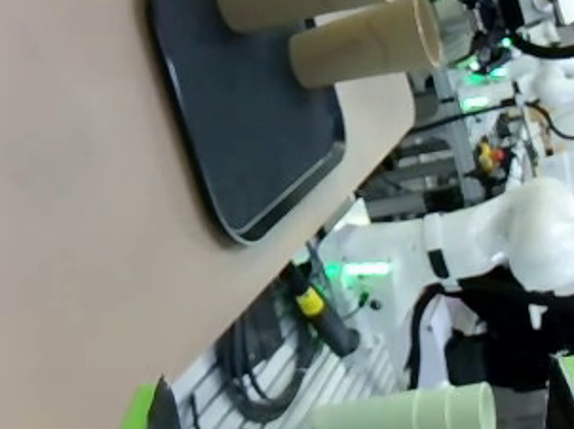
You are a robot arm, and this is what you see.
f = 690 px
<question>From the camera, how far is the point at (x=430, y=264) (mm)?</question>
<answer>1104</answer>
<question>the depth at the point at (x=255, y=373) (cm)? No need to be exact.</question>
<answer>87</answer>
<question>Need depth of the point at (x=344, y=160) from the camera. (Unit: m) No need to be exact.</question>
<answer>0.87</answer>
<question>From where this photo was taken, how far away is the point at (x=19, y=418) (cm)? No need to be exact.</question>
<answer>37</answer>
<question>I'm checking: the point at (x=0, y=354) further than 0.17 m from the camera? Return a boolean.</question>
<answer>true</answer>
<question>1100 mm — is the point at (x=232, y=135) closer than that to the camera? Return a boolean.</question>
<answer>true</answer>
